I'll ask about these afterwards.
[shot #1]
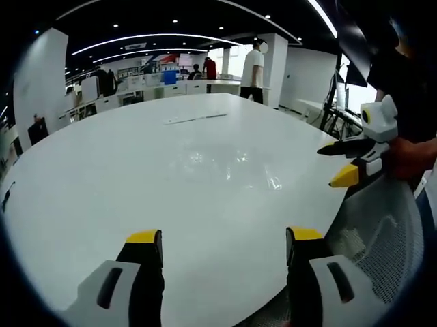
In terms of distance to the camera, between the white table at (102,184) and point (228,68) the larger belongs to point (228,68).
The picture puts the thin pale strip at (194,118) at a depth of 58.6 cm.
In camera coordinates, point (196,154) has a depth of 36.5 cm.
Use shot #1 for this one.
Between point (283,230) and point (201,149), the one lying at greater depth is point (201,149).
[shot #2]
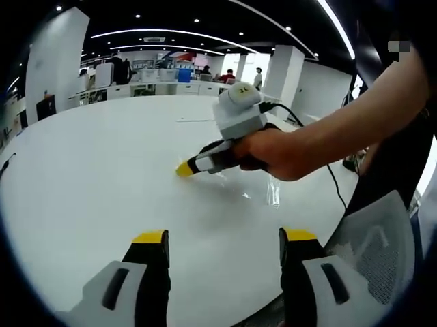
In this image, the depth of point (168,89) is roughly 267.5 cm.
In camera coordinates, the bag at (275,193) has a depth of 30.0 cm.
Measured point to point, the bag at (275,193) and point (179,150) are 25.9 cm apart.
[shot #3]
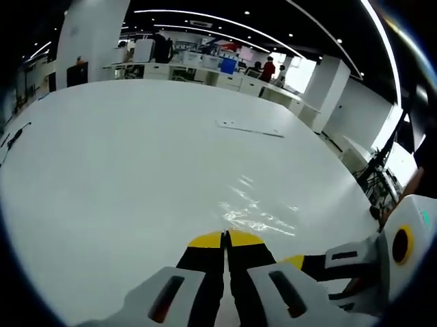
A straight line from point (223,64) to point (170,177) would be 248.8 cm long.
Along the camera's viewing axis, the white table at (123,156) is 26.2 cm out.
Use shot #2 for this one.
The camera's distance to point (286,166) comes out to 17.7 cm.
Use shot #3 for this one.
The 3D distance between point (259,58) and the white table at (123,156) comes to 756.1 cm.
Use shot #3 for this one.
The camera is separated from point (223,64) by 205.2 cm.
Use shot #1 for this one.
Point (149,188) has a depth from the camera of 25.2 cm.
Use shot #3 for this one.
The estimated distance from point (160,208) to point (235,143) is 28.2 cm.
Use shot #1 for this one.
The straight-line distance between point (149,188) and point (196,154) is 15.4 cm.
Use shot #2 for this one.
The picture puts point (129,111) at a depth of 56.1 cm.
